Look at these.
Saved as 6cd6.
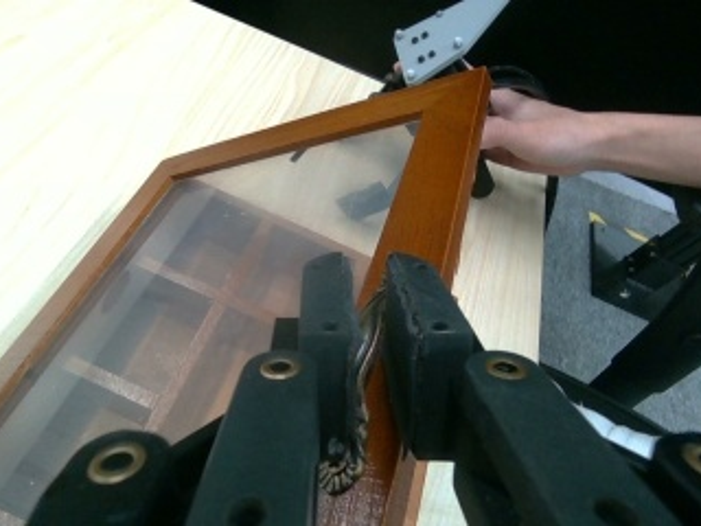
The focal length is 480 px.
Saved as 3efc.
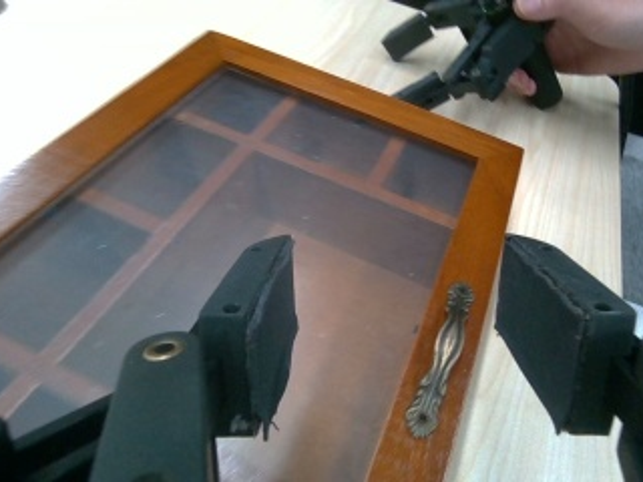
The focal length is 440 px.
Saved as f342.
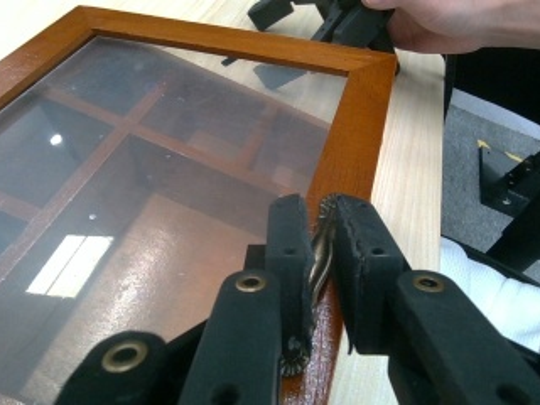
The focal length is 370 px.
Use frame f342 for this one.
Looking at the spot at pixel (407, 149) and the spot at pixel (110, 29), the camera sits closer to the spot at pixel (110, 29).
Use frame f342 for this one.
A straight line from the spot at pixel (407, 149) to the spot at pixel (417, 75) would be 12.5 centimeters long.
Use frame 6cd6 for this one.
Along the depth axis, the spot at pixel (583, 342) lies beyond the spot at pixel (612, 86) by 77.9 centimeters.
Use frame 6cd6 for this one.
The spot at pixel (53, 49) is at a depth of 39.1 centimeters.
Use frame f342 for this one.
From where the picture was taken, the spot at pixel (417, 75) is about 40.2 centimeters away.
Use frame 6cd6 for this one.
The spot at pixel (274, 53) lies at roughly 48.3 centimeters from the camera.
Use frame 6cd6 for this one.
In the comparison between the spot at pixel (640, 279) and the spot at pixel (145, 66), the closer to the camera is the spot at pixel (145, 66).
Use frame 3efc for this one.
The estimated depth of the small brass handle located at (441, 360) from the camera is 15.3 centimeters.
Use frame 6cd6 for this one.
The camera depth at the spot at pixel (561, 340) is 139.1 centimeters.
